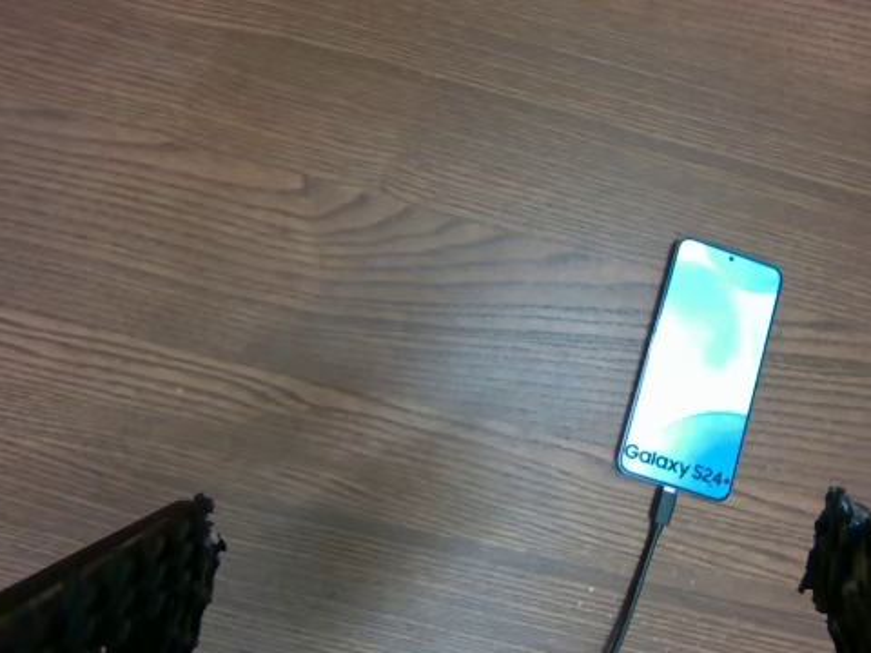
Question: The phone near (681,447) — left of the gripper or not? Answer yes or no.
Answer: no

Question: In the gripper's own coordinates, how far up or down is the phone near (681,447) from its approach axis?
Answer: 15.6 centimetres down

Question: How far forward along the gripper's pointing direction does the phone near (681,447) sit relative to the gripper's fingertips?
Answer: 22.6 centimetres

